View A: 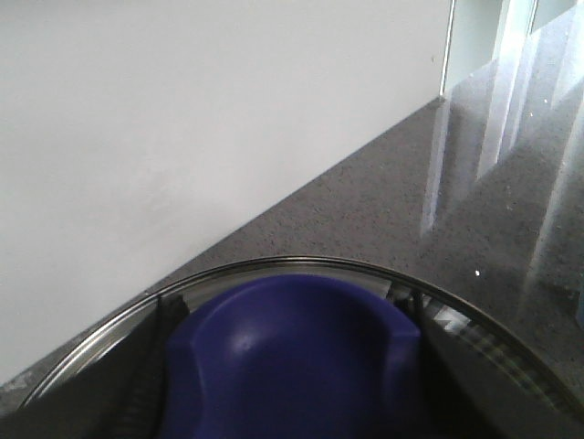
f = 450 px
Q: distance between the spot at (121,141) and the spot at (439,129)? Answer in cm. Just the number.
40.5
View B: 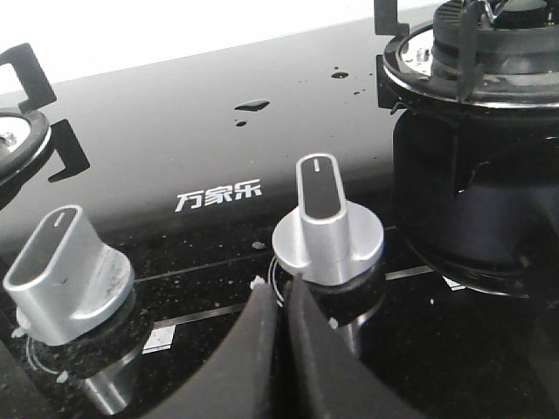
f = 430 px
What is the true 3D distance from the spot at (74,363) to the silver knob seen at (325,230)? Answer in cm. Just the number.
10.2
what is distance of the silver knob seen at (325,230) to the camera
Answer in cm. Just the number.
13.7
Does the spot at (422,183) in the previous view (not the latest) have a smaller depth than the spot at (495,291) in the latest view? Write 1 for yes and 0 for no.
0
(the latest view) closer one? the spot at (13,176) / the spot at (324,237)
spot at (324,237)
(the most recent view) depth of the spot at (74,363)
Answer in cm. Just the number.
15.4
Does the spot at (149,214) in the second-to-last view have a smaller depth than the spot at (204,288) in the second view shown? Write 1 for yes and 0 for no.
0
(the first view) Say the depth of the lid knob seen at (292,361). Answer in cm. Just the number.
9.4
